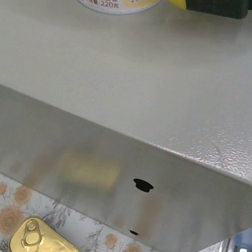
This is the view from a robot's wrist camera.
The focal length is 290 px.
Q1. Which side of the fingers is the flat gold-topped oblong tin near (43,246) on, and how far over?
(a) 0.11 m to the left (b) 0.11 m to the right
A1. (a)

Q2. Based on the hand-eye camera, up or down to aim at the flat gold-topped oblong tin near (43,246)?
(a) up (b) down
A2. (b)

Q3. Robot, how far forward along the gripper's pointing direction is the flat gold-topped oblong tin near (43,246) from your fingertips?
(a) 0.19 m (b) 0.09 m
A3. (a)

